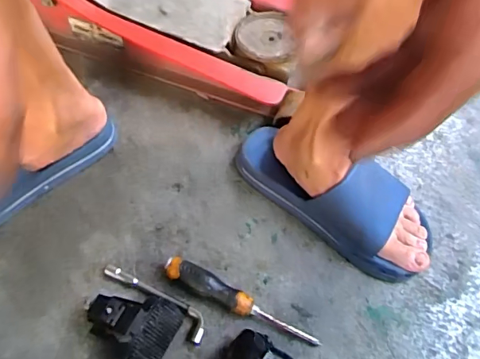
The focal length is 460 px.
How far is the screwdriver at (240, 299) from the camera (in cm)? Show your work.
Edge pixels: (167, 260), (315, 346)
Real size across the view ≈ 19.9 cm
Size in pixels = √((315 - 167)² + (346 - 260)²) = 171 px
Distance from the camera = focal length · real size / size in pixels = 460 · 19.9 / 171 = 53.5 cm
